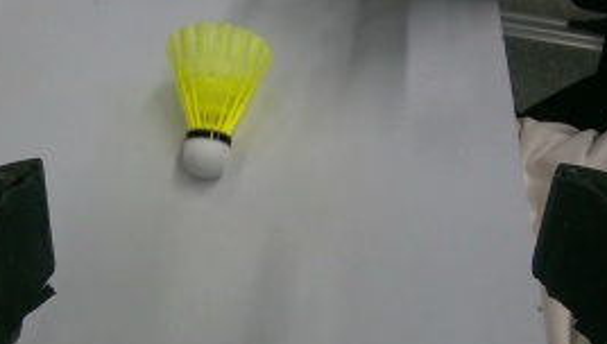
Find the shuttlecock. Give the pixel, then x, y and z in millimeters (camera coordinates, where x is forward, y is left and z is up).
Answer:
(218, 96), at (273, 48, 43)

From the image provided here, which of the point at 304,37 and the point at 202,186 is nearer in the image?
the point at 202,186

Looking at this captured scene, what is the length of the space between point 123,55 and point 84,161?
0.092m

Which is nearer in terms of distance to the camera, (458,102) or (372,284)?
(372,284)

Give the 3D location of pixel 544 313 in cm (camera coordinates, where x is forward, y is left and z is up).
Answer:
(26.5, -12.1, -7.2)

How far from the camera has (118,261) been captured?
0.250 metres

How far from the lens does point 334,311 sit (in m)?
0.250

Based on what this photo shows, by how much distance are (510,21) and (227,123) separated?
1.446m

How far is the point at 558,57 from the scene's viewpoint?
1.432m

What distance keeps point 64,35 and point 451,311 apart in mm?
310

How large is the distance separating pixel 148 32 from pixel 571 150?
30.0 cm

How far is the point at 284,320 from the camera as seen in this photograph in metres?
0.245

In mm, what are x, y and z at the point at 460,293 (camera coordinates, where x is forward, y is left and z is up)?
(264, -79, -62)

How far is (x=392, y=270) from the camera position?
266mm

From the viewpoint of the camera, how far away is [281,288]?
25.4cm

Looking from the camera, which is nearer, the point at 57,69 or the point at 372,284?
the point at 372,284

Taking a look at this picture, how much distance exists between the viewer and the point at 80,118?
0.298 m

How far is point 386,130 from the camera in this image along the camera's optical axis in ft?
1.043
